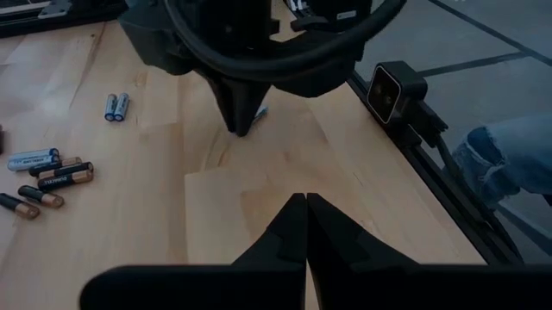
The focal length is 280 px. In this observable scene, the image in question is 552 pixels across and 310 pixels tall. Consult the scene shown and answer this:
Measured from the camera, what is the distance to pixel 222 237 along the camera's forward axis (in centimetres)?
20.9

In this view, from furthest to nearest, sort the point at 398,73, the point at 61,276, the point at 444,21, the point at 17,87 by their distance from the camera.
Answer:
the point at 444,21 → the point at 17,87 → the point at 398,73 → the point at 61,276

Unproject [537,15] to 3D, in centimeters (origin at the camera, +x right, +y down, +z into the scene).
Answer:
(202.6, -111.4, 216.8)

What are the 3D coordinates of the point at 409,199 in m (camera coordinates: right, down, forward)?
(0.104, 0.033, 0.220)

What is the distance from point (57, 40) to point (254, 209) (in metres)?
0.504

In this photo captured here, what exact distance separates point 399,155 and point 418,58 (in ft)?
6.277

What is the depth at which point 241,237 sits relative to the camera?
0.208 m

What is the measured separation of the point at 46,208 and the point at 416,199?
1.018ft

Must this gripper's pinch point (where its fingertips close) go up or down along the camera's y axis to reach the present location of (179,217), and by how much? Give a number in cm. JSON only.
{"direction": "down", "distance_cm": 2.9}

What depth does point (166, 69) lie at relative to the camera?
17.9 centimetres

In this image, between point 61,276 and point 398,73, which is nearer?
point 61,276

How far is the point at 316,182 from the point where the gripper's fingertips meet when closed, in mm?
130

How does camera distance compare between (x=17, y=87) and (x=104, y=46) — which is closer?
(x=17, y=87)

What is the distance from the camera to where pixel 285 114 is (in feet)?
0.991

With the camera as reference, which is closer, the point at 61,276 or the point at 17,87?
the point at 61,276

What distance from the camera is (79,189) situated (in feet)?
0.821

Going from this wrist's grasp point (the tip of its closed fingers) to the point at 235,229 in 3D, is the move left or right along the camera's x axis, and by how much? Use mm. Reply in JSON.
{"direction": "left", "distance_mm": 43}

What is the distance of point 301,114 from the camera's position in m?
0.300

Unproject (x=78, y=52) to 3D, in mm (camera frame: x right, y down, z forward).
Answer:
(-319, -167, 440)

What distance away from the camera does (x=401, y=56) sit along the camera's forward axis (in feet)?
6.163

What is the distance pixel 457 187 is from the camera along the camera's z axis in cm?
21.7

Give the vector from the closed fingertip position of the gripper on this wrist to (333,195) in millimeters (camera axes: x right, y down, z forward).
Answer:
(35, 12, 118)

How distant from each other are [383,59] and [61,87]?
74.19 inches

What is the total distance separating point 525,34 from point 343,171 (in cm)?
258.8

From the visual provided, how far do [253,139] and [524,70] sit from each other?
214.7 cm

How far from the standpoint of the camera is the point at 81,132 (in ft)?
1.003

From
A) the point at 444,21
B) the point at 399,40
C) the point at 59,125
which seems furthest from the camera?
the point at 444,21
